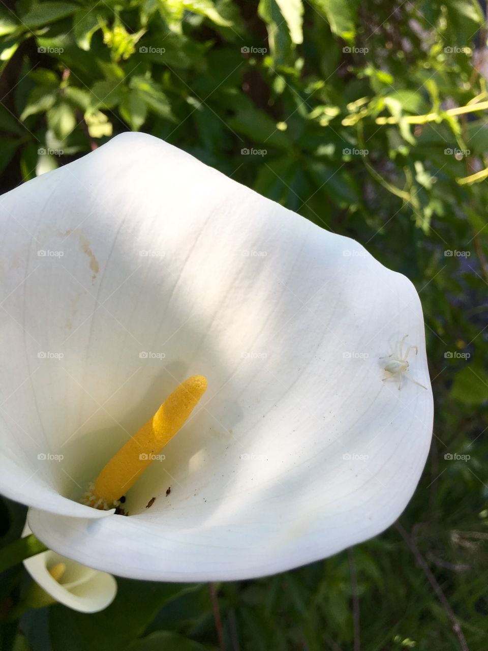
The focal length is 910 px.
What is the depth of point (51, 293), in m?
0.32
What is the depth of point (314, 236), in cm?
33.7
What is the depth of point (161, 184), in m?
0.33
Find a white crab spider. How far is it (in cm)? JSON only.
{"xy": [399, 365], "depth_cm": 30.8}
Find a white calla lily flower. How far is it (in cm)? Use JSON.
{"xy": [71, 581], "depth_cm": 38.2}
